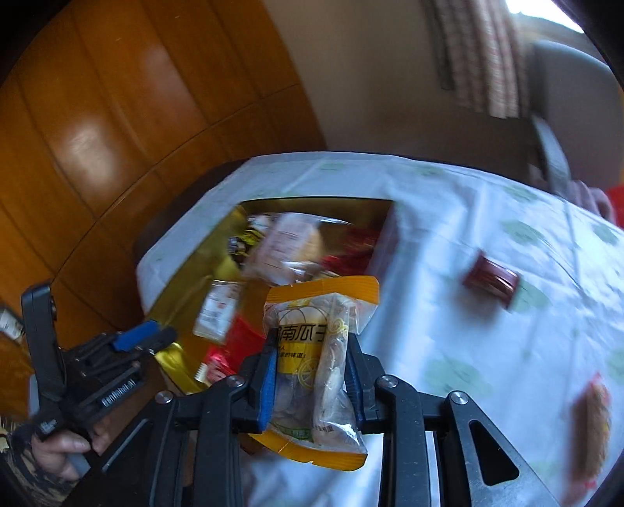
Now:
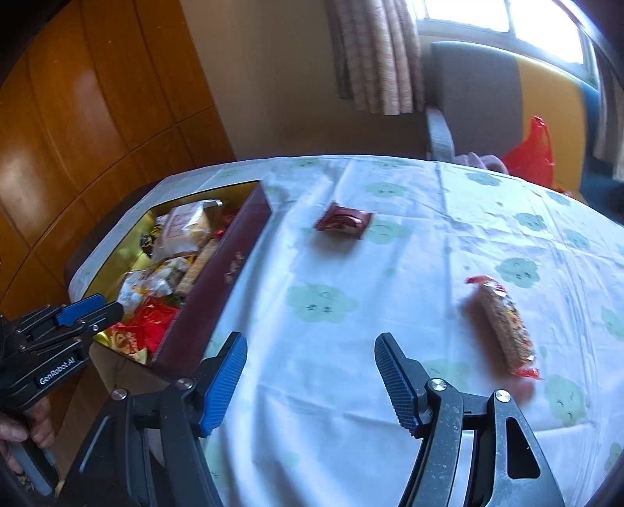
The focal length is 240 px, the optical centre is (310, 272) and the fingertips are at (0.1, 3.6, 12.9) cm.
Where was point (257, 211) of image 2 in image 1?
[389, 241]
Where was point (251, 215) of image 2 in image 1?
[385, 249]
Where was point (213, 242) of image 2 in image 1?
[332, 276]
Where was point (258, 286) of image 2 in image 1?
[392, 353]
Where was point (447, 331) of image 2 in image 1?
[555, 433]
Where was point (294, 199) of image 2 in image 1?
[427, 228]
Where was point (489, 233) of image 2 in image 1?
[608, 314]
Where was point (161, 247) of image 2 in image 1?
[261, 268]
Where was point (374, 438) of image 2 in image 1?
out of view
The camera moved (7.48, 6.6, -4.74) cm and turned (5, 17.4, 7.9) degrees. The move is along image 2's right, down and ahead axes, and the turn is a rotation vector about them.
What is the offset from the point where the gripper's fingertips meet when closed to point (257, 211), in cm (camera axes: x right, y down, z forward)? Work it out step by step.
Same point in image 1: (389, 241)
Lens distortion: too large to triangulate
Estimated depth ≈ 30.4 cm
Right of the camera ≈ -6.9 cm
Down from the camera ≈ -8.0 cm
From the fingertips = (right, down, depth) - fingertips = (-6.9, -8.0, 30.4) - (0.1, 3.6, 12.9) = (-7.0, -11.6, 17.5) cm
Would the fingertips close on that exact spot? no
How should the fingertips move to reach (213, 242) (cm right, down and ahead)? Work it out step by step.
Same point in image 1: (332, 276)
Lens distortion: small
With the camera's turn undone = (332, 276) rotated by (-5, -17.4, -7.9) degrees = (260, 299)
Shift in y = 299 - 242 = 57 px
Pixels from centre = 299 - 272 = 27 px
Depth = (focal length * move down - pixels from centre * move ahead) / shift = (240 * 6.6 - 27 * (-4.74)) / 57 = (1584 - (-127.98)) / 57 = 1711.98 / 57 = 30.0 cm
Right of the camera ≈ -12.9 cm
Down from the camera ≈ -3.9 cm
From the fingertips = (right, down, depth) - fingertips = (-12.9, -3.9, 30.0) - (0.1, 3.6, 12.9) = (-13.0, -7.5, 17.1) cm
Would the fingertips close on that exact spot? no
